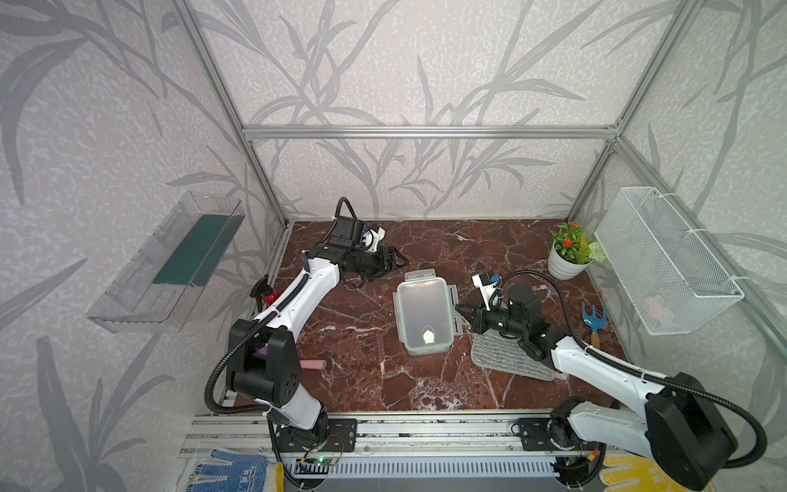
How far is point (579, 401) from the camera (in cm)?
66.5
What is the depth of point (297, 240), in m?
1.171
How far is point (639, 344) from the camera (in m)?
0.906
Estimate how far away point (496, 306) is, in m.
0.731
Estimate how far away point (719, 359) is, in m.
0.672
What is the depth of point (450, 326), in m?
0.821
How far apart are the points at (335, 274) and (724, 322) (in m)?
0.846
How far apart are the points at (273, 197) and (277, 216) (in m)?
0.105
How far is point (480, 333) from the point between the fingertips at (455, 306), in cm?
11.3
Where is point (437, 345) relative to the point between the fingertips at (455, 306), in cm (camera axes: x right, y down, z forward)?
-4.8, 10.8, 1.2
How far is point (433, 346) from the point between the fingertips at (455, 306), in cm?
12.5
